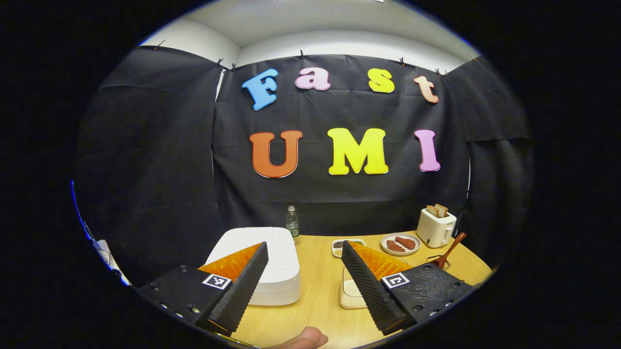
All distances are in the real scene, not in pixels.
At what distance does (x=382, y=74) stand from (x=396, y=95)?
0.195 metres

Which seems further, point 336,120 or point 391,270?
point 336,120

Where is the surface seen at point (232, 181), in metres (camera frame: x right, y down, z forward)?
(-0.483, 0.025, 0.866)

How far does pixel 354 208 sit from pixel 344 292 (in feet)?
1.830

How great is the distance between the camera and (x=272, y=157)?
0.856 metres

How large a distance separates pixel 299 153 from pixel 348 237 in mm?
568

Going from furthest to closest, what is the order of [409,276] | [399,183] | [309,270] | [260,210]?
[260,210], [399,183], [309,270], [409,276]

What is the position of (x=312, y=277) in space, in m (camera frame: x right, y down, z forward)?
(0.005, 0.389, 0.427)

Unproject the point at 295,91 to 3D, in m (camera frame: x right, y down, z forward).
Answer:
(-0.092, -0.599, 0.809)

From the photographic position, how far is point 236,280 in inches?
2.75

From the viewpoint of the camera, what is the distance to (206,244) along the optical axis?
71.9 centimetres

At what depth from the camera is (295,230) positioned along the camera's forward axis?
0.667 m

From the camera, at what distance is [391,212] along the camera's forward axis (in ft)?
2.621

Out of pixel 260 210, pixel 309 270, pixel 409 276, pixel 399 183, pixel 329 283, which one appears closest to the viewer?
pixel 409 276

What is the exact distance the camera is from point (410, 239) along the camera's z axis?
0.572m

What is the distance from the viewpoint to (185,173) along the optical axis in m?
0.648

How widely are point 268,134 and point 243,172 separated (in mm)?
291

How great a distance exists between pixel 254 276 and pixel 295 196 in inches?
29.90

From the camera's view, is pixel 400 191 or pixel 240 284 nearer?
pixel 240 284

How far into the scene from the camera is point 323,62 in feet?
2.486

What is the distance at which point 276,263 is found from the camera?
29.3 centimetres

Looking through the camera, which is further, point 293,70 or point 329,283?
point 293,70

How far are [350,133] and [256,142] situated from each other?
0.542 meters
